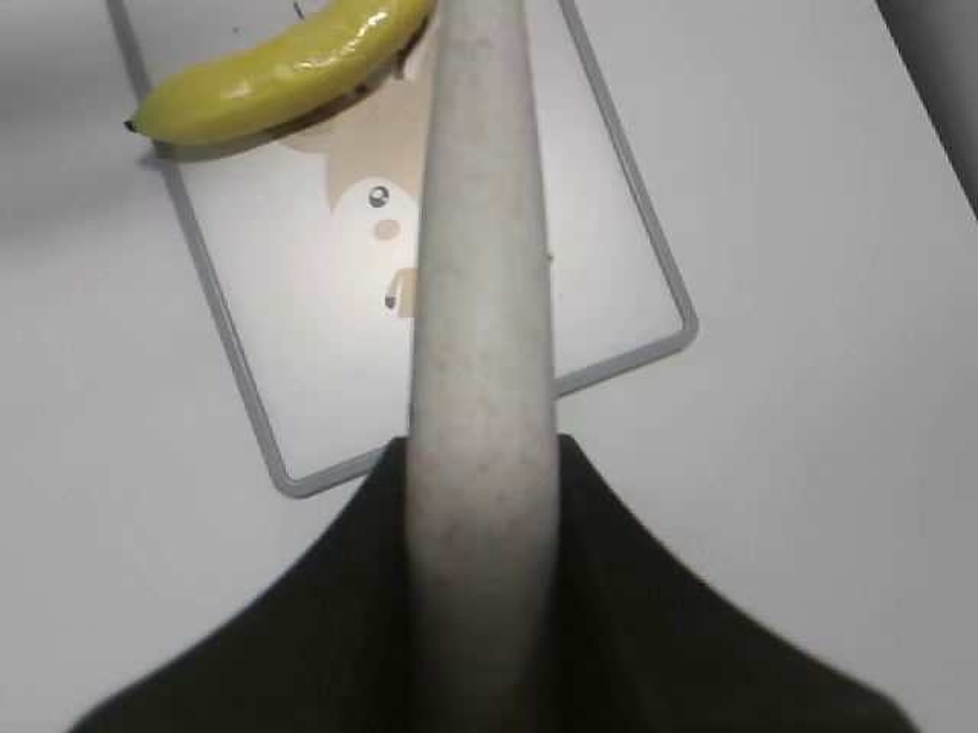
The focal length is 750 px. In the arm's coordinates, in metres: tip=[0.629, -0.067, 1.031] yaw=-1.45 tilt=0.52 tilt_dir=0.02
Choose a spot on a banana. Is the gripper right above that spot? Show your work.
Banana: pixel (246, 92)
Spot straight below the gripper: (484, 495)
Offset right in the picture ≈ -0.091 m
Offset up in the picture ≈ 0.161 m
Picture right, in the arm's axes = (cos(yaw), sin(yaw)) = (cos(-1.45), sin(-1.45)) = (0.121, -0.993)
Picture up, in the arm's axes = (-sin(yaw), cos(yaw)) = (0.993, 0.121)
Move = offset right * picture right + offset up * picture up = -0.091 * (0.121, -0.993) + 0.161 * (0.993, 0.121) = (0.149, 0.110) m
New position = tip + move = (0.629, -0.067) + (0.149, 0.110) = (0.778, 0.043) m
Distance to move = sqrt(0.149^2 + 0.110^2) = 0.185 m
Lined up (within 0.02 m)? 0.185 >= 0.02, so no
